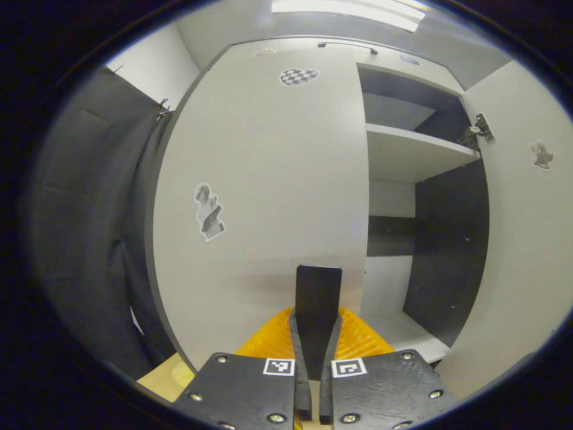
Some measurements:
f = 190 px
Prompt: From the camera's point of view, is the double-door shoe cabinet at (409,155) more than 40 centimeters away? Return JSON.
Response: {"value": false}

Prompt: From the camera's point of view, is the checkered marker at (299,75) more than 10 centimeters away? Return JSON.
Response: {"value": true}

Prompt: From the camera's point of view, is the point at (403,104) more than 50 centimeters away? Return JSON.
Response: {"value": false}

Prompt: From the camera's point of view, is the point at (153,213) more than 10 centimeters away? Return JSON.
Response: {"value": true}

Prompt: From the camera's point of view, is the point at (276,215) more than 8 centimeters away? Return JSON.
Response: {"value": true}

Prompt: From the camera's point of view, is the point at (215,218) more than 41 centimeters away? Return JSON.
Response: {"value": false}

